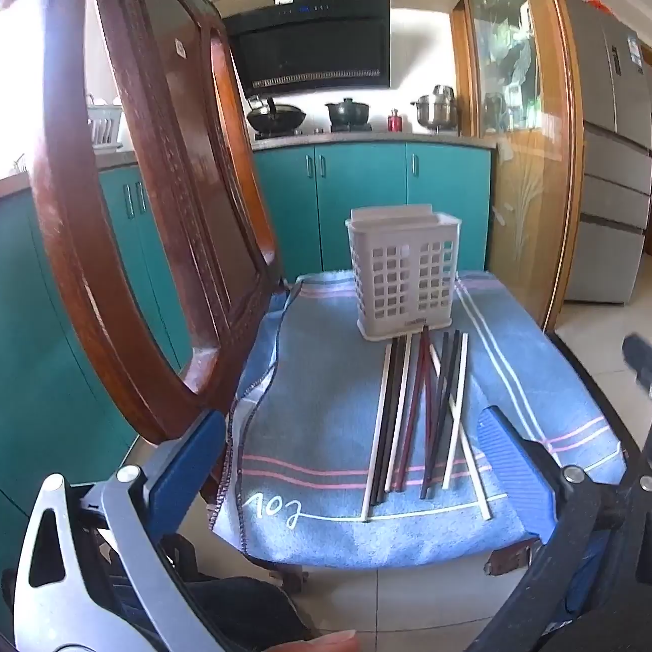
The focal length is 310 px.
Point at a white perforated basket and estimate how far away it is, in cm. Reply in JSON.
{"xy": [403, 250], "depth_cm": 34.3}
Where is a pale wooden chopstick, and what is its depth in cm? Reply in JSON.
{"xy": [456, 406], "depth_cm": 28.5}
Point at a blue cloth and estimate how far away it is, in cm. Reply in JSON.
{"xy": [303, 422], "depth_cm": 27.4}
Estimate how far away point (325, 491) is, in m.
0.210
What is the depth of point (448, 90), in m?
1.328
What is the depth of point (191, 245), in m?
0.227
